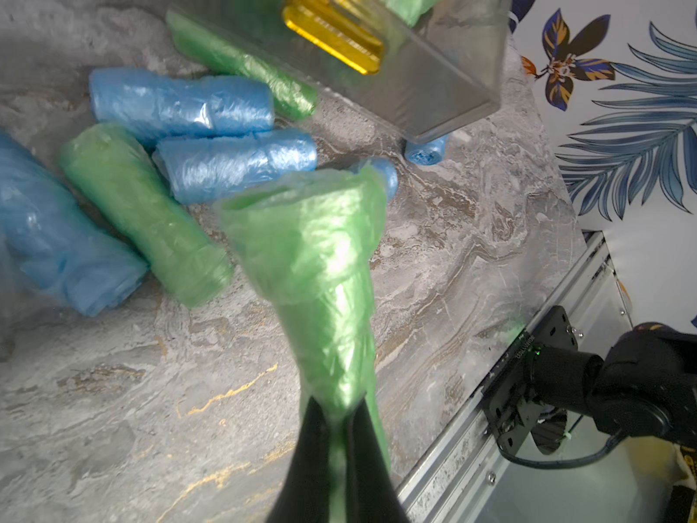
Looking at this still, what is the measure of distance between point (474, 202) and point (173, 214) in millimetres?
324

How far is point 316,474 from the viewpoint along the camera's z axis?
0.213ft

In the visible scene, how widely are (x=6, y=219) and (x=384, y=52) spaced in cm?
19.4

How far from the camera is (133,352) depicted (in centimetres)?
18.1

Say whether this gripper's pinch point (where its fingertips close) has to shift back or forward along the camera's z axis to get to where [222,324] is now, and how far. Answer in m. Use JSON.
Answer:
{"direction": "forward", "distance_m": 0.110}

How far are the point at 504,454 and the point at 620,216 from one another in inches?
16.78

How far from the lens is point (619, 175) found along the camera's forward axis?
0.479 metres

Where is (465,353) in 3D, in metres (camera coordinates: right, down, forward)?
(0.128, 0.094, 0.331)

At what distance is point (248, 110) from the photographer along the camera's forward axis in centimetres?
19.0

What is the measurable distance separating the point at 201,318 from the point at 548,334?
0.418 metres

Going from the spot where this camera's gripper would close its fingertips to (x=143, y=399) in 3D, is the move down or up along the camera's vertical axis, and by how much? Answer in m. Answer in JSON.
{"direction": "down", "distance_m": 0.034}

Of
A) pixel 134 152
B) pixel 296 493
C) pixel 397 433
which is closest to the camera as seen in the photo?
pixel 296 493

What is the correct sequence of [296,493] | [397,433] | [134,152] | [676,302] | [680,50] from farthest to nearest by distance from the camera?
[676,302] → [680,50] → [397,433] → [134,152] → [296,493]

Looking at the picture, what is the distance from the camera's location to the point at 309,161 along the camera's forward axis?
21.0cm

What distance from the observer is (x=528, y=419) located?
1.167ft

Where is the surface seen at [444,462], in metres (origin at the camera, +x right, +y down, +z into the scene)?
(0.095, 0.186, 0.303)

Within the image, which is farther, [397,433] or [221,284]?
[397,433]

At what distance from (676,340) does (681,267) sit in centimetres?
30.1

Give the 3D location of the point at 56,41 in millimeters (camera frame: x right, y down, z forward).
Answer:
(-182, -128, 170)

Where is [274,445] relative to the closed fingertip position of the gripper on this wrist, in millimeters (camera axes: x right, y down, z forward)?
(-53, 81, 123)

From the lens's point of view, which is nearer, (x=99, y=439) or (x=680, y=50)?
(x=99, y=439)

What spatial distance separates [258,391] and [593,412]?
1.054 feet

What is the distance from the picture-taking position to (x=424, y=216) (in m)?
0.317

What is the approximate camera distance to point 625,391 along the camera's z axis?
0.275 m

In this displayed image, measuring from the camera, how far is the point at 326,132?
0.263 meters

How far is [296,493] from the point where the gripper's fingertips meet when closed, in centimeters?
3.6

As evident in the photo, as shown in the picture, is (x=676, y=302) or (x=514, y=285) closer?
(x=514, y=285)
